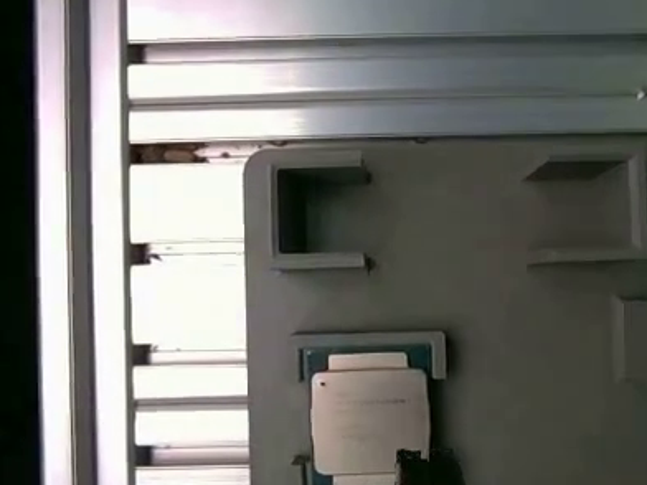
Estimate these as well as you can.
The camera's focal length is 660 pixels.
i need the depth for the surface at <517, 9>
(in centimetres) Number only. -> 25.6
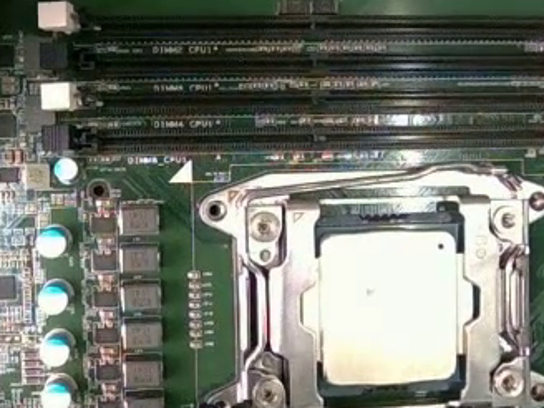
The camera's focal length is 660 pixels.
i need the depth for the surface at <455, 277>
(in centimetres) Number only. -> 19.1
